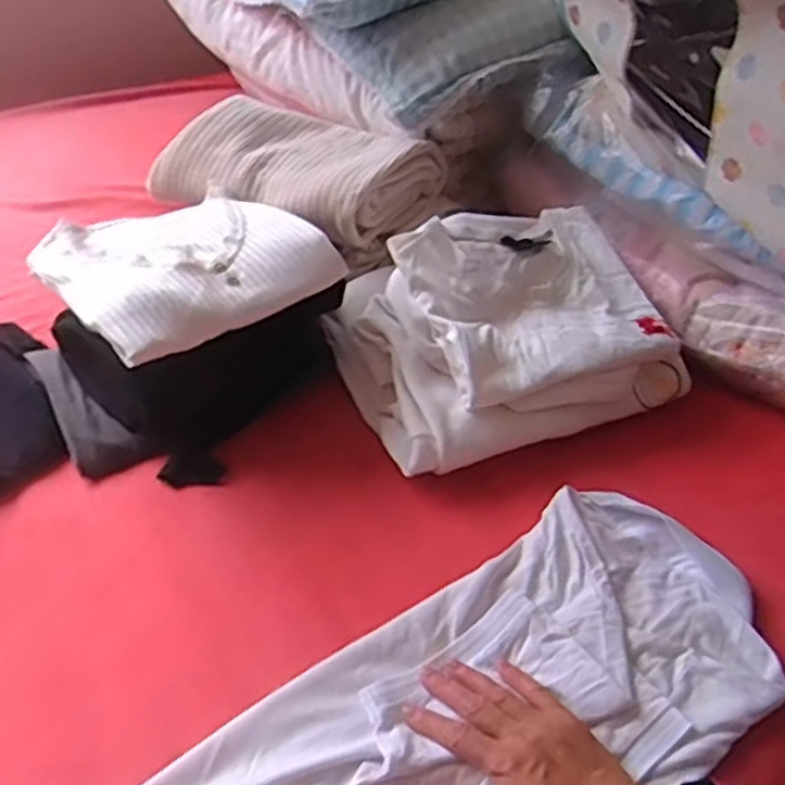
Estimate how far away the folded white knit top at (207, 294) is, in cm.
75.5
